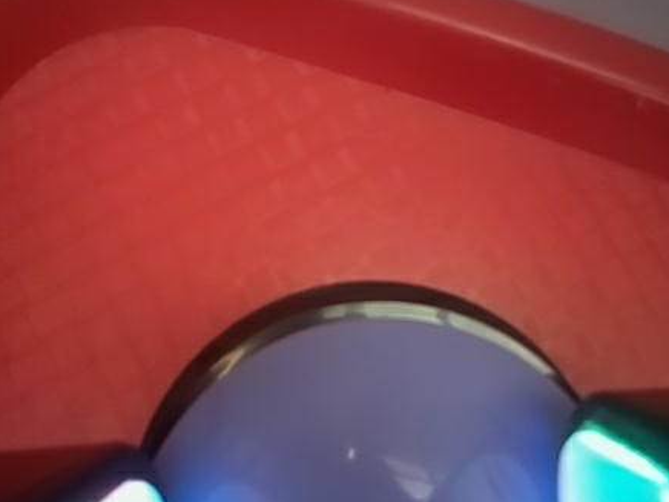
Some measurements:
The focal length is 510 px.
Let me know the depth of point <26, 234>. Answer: 10.2 cm
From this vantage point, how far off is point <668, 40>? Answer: 11.1 cm
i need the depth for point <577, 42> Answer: 9.7 cm
